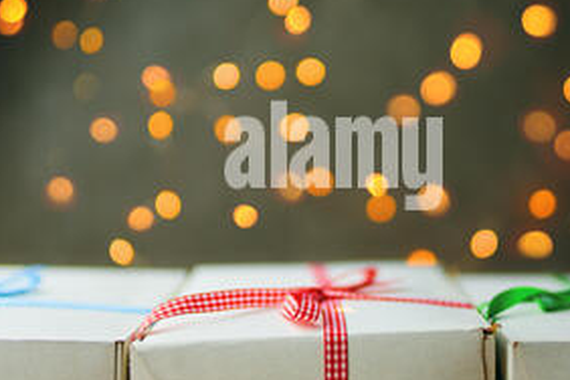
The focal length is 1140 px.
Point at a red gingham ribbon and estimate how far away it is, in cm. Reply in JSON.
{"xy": [304, 312], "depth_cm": 59.6}
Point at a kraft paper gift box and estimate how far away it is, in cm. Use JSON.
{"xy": [283, 372], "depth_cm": 57.4}
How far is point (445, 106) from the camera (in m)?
0.77
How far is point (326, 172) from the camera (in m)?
0.77
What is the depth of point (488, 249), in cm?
77.6
